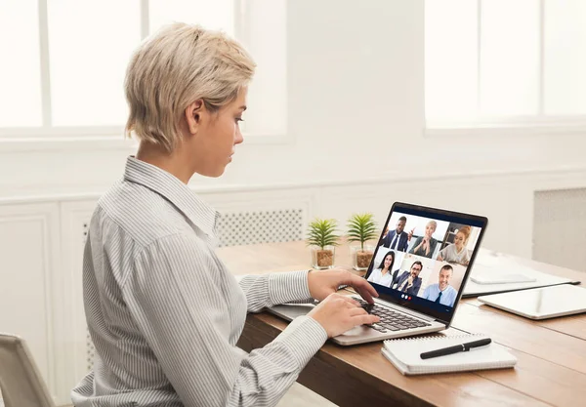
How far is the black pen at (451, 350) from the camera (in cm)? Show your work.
Edges: (420, 357), (491, 341)
True size parallel to the image plane ≈ 13.3 cm
Apparent size = sqrt((491 - 420)^2 + (357 - 341)^2) = 73 px
Focal length ≈ 830 px
Depth = focal length * true size / apparent size = 830 * 13.3 / 73 = 151.2 cm
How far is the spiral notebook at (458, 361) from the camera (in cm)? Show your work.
Edges: (385, 357), (507, 350)
True size parallel to the image plane ≈ 22.1 cm
Apparent size = sqrt((507 - 385)^2 + (357 - 350)^2) = 122 px
Depth = focal length * true size / apparent size = 830 * 22.1 / 122 = 150.4 cm
